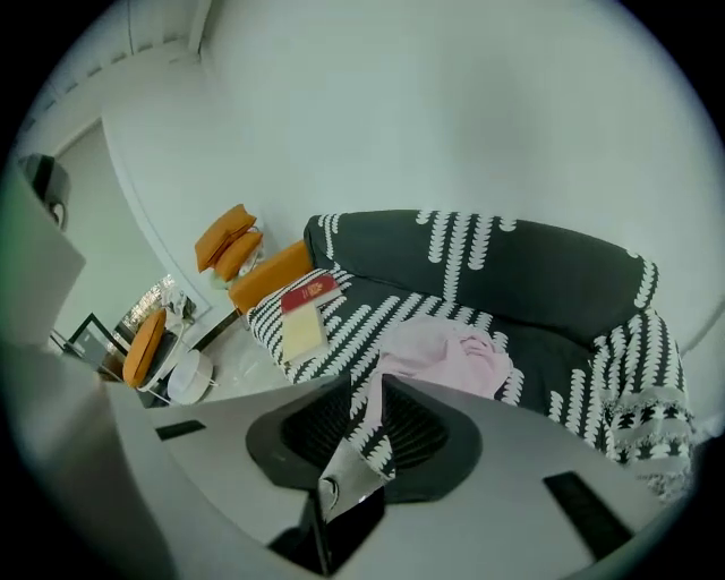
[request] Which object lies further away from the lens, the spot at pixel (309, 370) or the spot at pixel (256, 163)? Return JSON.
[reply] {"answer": "spot at pixel (256, 163)"}
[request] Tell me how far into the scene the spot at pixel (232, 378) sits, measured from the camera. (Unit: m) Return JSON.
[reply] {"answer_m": 1.004}
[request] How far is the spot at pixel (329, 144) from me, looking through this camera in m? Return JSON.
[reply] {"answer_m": 0.618}
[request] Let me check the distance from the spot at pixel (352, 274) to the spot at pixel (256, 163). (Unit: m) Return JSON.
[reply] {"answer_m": 1.203}
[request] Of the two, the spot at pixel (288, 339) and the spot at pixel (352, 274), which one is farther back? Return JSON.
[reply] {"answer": "spot at pixel (352, 274)"}
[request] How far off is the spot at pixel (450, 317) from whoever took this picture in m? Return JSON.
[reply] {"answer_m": 0.552}
